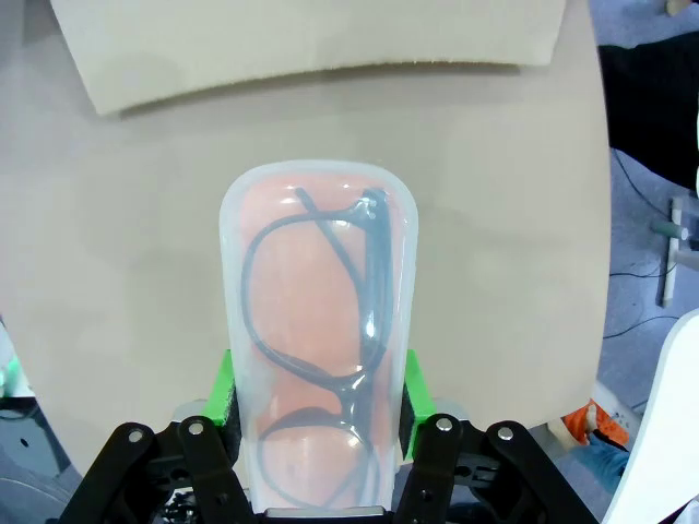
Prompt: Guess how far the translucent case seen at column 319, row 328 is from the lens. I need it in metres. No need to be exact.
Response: 0.12 metres

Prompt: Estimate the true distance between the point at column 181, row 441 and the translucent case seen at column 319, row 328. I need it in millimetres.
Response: 53 millimetres

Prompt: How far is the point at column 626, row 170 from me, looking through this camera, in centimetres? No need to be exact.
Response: 122 centimetres

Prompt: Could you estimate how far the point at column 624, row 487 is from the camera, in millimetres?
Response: 461 millimetres

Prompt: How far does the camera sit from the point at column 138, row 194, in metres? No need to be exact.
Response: 0.27 metres

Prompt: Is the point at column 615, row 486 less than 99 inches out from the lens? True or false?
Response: True

